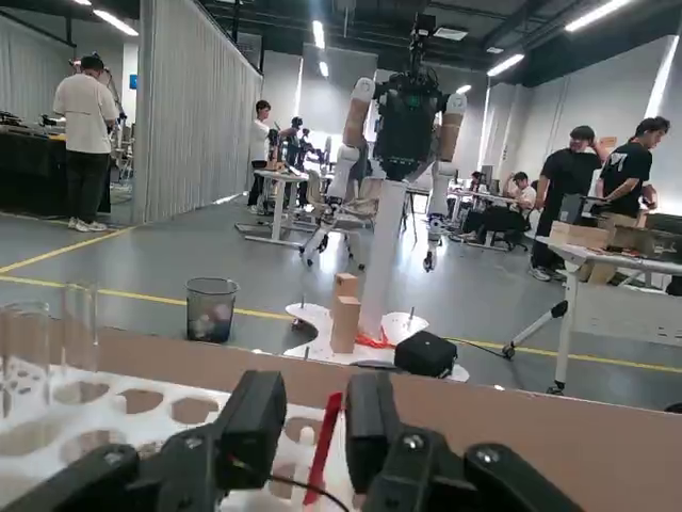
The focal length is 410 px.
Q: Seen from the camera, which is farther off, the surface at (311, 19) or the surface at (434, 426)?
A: The surface at (311, 19).
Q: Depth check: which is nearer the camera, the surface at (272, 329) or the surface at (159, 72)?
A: The surface at (272, 329).
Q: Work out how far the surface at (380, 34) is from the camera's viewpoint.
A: 677 cm.
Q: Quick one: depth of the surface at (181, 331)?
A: 217 cm.
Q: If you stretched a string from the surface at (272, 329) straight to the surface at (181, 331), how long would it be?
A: 48 cm.
